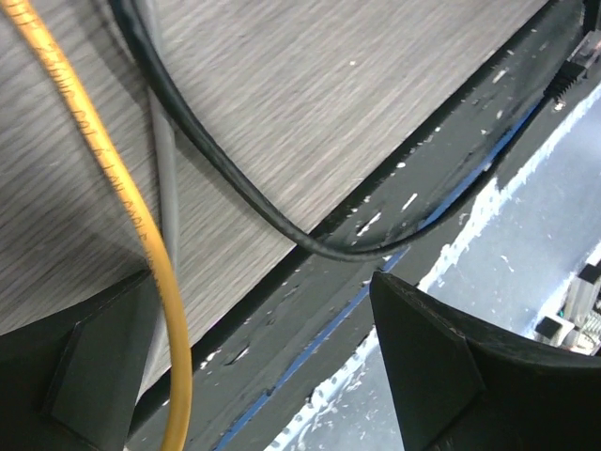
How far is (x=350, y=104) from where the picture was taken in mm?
178

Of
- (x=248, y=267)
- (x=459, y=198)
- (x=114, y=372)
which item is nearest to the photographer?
(x=114, y=372)

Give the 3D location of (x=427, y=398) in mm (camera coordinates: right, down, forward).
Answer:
(30, 41, 98)

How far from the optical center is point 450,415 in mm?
86

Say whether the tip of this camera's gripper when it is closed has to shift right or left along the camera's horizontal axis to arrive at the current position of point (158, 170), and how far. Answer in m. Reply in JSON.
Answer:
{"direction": "left", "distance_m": 0.033}

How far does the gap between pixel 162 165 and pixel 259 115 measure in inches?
1.60

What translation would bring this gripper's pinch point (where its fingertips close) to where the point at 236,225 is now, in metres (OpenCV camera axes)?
(-0.012, -0.018, 0.016)

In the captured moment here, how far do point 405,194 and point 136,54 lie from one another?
16.7 centimetres

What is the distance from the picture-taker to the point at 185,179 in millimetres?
140

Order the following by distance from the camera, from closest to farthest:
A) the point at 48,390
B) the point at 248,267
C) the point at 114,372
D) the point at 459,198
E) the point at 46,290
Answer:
the point at 48,390 < the point at 114,372 < the point at 46,290 < the point at 248,267 < the point at 459,198

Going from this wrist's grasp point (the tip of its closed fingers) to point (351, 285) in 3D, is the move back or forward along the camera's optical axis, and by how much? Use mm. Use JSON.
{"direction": "forward", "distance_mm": 92}

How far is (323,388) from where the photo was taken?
0.273 m

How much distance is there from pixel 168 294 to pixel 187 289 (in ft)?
0.108

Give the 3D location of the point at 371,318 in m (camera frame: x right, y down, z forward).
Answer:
(0.046, 0.061, 0.272)

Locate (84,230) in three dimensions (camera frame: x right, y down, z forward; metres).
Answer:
(-0.069, 0.002, 0.123)

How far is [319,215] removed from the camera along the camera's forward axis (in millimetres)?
196

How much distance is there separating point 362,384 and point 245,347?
5.66 inches

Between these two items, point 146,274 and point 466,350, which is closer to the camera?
point 466,350

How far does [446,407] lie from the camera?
0.088 meters

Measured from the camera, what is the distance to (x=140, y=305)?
123mm

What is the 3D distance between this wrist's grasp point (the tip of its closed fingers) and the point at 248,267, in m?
0.032

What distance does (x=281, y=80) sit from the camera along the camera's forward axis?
14.8 cm

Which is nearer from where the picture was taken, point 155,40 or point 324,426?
point 155,40

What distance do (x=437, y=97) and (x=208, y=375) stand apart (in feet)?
0.600

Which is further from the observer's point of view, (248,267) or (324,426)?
(324,426)

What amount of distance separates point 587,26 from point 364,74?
217 mm

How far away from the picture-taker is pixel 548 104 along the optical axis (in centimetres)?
30.3
